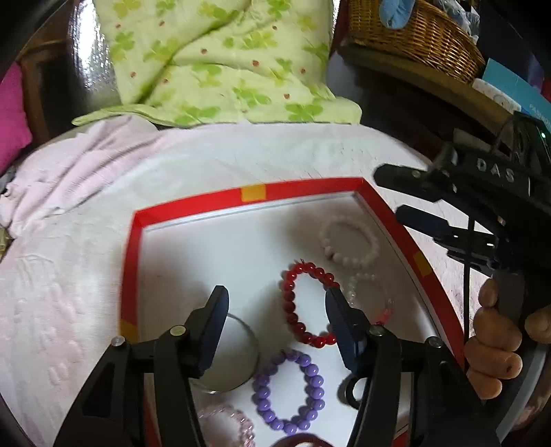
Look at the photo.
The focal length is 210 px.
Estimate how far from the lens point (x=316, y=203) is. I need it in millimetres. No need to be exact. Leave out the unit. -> 235
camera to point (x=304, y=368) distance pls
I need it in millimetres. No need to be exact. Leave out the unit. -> 127
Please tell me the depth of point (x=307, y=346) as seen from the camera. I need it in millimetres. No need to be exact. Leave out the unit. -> 140
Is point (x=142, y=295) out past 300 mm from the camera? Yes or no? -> No.
